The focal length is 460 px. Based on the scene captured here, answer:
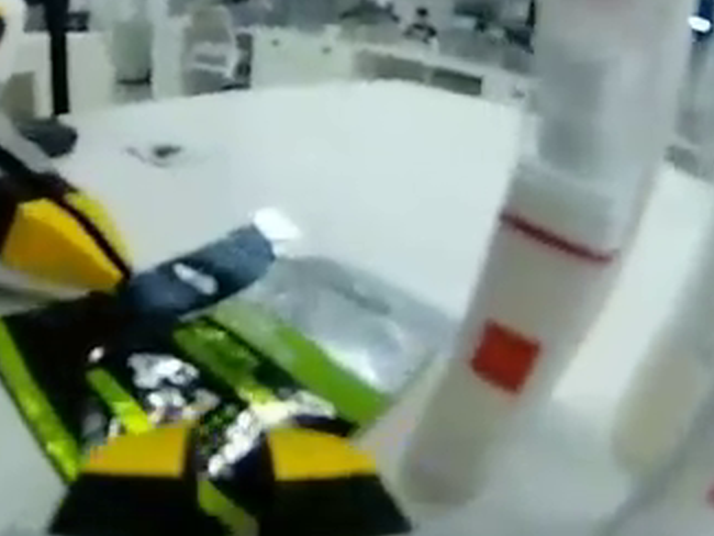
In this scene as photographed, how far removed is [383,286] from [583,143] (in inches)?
6.08

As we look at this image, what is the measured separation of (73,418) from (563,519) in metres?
0.162

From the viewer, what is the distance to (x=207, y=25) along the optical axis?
3034mm

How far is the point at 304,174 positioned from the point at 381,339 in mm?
198

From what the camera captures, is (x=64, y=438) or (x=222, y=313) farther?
(x=222, y=313)

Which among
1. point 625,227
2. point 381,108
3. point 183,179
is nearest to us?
point 625,227

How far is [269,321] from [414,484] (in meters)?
0.088

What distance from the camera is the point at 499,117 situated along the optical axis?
832 millimetres

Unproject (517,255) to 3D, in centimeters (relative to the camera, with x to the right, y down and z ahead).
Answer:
(3.4, -0.2, 9.2)

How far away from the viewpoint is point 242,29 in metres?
3.001

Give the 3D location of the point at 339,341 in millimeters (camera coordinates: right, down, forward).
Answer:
(-6, 29, 181)

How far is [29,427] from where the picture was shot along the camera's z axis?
0.111 meters

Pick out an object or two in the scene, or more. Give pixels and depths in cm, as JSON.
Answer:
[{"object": "silvery sachet", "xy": [363, 306], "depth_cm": 20.6}, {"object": "green sachet", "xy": [108, 381], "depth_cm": 13.4}, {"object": "blue sachet", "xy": [192, 280], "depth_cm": 19.5}, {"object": "tall white tube", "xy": [561, 170], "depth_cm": 8.2}]

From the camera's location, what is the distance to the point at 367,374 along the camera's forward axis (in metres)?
0.169

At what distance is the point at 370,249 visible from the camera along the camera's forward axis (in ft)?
0.862

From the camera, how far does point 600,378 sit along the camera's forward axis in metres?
0.193

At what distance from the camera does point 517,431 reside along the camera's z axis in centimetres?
11.1
